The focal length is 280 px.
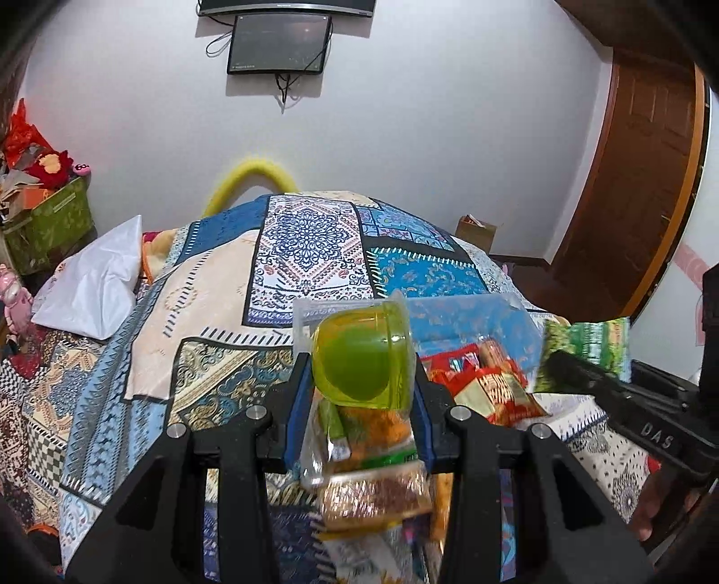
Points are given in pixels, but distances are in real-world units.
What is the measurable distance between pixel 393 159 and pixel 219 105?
2.810 ft

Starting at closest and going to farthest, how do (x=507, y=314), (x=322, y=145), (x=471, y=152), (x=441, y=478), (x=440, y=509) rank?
(x=440, y=509) < (x=441, y=478) < (x=507, y=314) < (x=322, y=145) < (x=471, y=152)

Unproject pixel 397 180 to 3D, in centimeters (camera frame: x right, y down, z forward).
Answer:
(18.4, -54.7, 129.5)

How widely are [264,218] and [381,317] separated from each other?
1.348ft

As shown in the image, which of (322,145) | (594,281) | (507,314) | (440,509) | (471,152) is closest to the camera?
(440,509)

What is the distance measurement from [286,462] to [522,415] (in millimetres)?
198

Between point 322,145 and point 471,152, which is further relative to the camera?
point 471,152

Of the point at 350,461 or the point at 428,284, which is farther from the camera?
the point at 428,284

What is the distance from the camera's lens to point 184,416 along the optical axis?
0.709 ft

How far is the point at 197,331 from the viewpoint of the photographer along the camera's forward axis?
0.918ft

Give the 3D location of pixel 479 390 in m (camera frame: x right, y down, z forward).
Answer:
(0.098, 0.082, 0.202)

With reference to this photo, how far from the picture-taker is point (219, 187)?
110.8cm

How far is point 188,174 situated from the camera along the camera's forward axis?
40.28 inches

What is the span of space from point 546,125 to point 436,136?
2.647 ft

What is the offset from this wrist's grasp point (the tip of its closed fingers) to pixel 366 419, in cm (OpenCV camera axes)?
(0.4, 4.7, 3.2)

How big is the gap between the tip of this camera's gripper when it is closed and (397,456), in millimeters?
86

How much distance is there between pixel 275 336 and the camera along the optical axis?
0.316m

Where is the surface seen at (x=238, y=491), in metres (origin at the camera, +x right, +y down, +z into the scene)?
(-0.028, 0.047, 0.047)

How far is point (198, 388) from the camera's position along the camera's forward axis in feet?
0.803

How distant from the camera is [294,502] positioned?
17.5cm

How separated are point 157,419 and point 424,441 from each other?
0.885 ft

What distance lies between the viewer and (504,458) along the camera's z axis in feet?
0.199

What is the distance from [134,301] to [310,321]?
0.578 metres

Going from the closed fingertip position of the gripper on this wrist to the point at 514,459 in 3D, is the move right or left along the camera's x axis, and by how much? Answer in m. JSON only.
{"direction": "right", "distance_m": 0.045}

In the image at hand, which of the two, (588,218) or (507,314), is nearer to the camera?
(507,314)

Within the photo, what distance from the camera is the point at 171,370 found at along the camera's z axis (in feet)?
0.784

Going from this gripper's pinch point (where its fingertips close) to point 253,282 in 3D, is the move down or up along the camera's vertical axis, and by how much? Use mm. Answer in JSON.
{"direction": "up", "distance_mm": 45}
